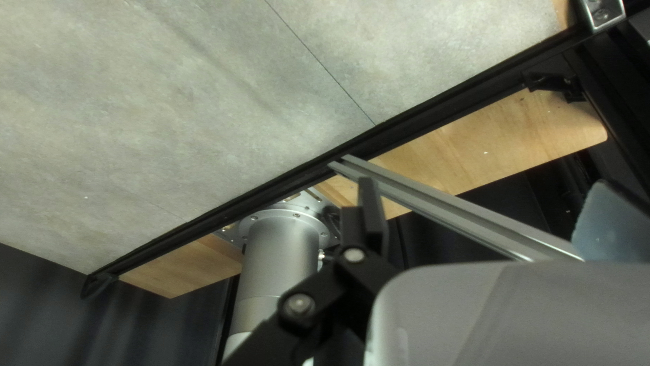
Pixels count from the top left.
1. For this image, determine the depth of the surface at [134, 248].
549 mm.
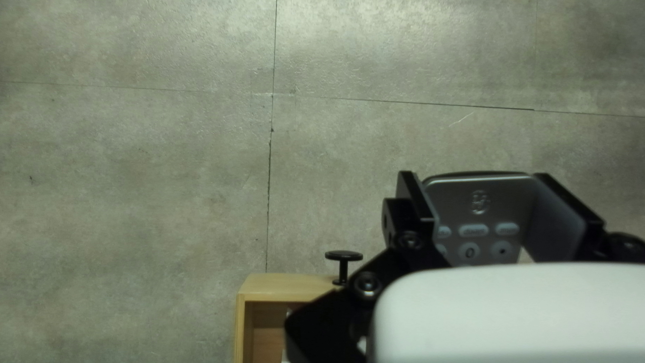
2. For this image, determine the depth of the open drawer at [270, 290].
259 mm.
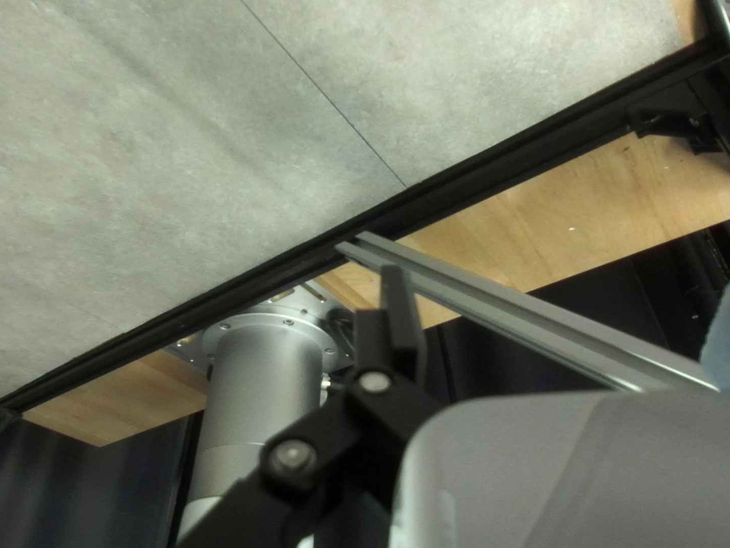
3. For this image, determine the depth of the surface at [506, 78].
287 mm.
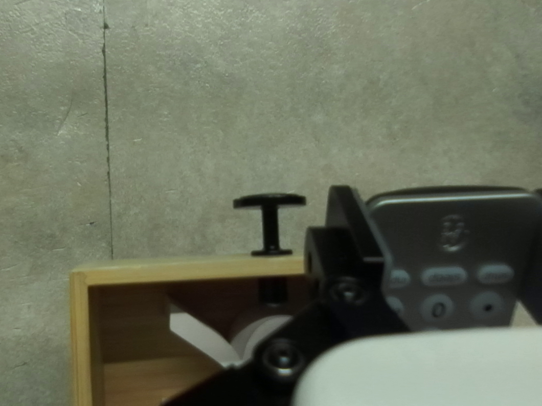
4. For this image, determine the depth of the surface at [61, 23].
329 mm.
